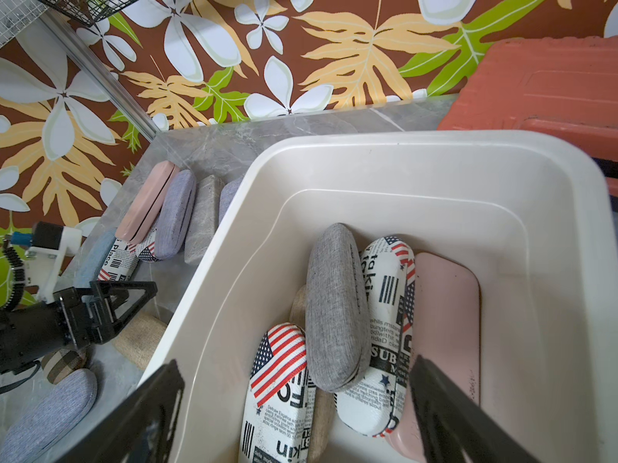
Input: If you pull the tan woven case seen at column 141, row 337 toward the centre of the photo, on which side of it are you, left or right?
Output: Right.
Input: Starting from the middle of the photo, should the arm slide right or left to avoid the tan woven case seen at column 141, row 337?
Output: Right.
